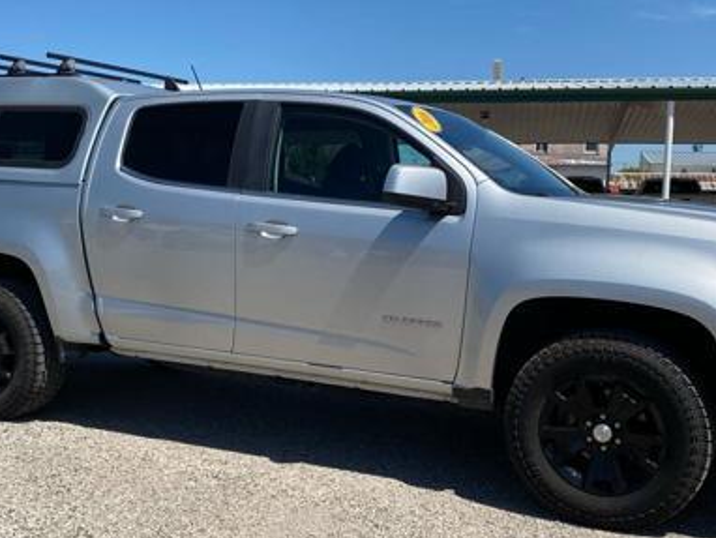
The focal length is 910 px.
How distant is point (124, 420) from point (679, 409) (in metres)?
3.30

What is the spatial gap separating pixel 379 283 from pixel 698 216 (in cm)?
145

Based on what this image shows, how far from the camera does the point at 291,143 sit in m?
4.80

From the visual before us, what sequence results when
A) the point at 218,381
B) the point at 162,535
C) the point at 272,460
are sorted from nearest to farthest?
the point at 162,535
the point at 272,460
the point at 218,381

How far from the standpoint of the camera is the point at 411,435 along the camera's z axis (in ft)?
17.7

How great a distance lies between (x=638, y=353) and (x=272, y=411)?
2651 mm

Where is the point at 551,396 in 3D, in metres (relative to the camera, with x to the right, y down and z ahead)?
(0.87, 0.57, 4.08)

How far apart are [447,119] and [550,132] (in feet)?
78.1

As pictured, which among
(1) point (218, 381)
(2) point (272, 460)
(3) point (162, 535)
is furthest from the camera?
(1) point (218, 381)

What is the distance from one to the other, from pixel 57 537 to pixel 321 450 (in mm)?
1665

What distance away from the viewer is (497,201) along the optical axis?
4.25m

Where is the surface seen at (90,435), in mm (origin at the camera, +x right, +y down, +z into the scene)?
(-1555, 971, 5219)

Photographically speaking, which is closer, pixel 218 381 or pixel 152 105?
pixel 152 105

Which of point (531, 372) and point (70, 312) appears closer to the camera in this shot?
point (531, 372)

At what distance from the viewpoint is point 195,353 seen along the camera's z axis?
4.91 meters

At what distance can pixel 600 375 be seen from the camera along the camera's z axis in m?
4.00

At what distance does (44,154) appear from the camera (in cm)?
534

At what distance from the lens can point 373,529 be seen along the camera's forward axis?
12.9 ft

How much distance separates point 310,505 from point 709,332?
193cm

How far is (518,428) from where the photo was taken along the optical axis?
4132 millimetres

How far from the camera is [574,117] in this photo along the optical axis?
24.3 metres

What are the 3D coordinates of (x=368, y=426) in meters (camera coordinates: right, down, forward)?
(0.06, 0.97, 5.56)
